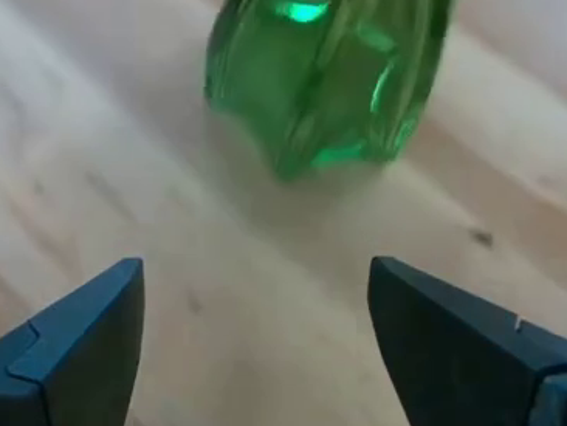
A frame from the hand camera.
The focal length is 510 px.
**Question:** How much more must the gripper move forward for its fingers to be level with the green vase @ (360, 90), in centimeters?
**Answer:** 3.1 cm.

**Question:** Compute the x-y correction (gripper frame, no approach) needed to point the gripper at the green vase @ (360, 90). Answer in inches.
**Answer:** Right 1.0 in; up 1.4 in.

